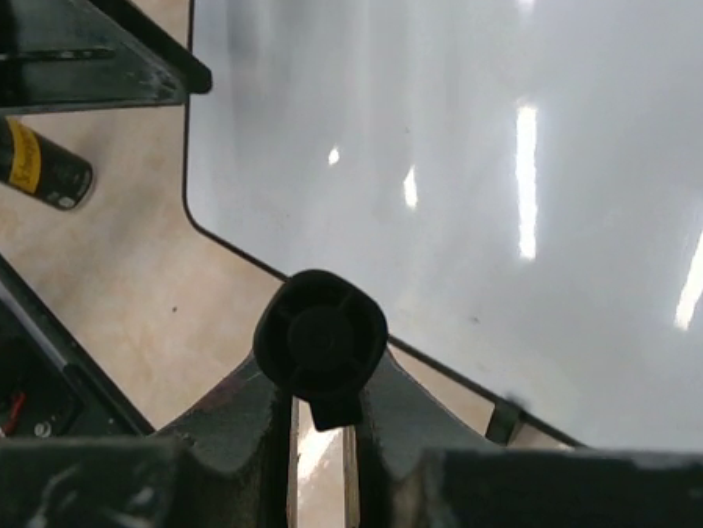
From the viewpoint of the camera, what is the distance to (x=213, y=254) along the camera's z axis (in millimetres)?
493

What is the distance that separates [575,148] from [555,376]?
0.11m

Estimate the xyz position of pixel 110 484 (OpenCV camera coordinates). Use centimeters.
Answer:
(-1.4, 1.2, 3.5)

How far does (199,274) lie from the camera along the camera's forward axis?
49.4 centimetres

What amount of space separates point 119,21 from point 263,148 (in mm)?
115

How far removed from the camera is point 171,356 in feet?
1.58

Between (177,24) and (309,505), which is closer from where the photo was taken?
(309,505)

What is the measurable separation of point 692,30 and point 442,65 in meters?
0.11

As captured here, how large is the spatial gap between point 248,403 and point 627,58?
224 millimetres

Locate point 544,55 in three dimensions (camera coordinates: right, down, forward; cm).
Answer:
(8.4, -9.1, 26.5)

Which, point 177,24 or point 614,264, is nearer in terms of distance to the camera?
point 614,264

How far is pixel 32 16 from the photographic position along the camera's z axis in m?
0.25

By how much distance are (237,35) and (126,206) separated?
0.777 feet

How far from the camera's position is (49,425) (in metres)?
0.51

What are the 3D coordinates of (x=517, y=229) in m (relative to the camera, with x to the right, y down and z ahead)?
(0.079, -0.017, 0.294)

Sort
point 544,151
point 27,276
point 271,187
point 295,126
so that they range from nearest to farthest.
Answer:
point 544,151, point 295,126, point 271,187, point 27,276

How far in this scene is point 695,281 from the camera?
0.25 meters

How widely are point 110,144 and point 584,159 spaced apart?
1.600 ft

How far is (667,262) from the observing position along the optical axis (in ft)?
0.82

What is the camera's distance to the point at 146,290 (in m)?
0.52

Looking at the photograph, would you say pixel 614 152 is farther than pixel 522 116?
No

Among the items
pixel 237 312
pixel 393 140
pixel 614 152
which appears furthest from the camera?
pixel 237 312

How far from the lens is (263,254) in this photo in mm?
427
